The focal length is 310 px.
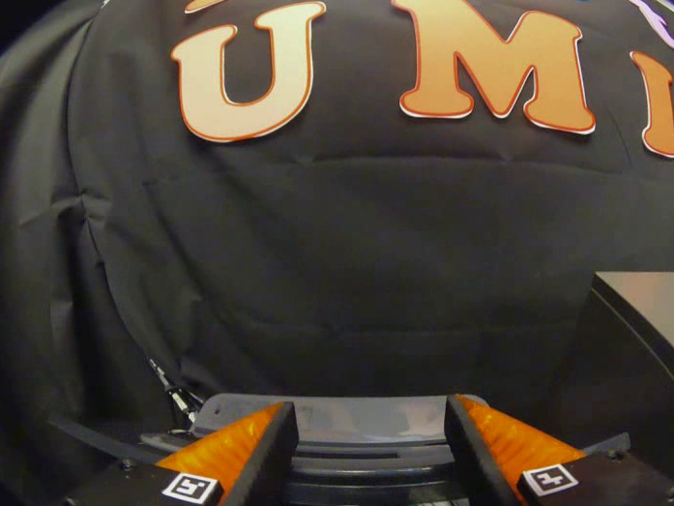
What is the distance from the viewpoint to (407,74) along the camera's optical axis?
421 millimetres

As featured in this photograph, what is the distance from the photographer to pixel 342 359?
0.671 meters

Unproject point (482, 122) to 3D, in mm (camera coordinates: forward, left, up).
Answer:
(439, -235, 258)

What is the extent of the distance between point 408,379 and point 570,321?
0.421m

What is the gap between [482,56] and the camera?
38.0cm

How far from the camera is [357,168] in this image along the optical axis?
0.509 meters

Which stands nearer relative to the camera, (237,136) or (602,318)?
(602,318)

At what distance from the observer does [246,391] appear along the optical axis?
0.761 m

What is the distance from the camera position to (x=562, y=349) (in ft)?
1.895

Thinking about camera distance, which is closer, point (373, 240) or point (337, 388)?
point (373, 240)

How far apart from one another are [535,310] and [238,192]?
667 mm

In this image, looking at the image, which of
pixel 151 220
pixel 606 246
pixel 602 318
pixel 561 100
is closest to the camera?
pixel 602 318

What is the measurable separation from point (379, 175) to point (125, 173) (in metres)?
0.547

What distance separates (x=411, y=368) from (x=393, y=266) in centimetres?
28.9

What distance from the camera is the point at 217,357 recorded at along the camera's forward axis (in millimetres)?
737

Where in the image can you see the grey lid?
(360, 426)

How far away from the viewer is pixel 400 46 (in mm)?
400

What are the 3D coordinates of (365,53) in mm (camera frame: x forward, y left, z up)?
(415, -34, 385)
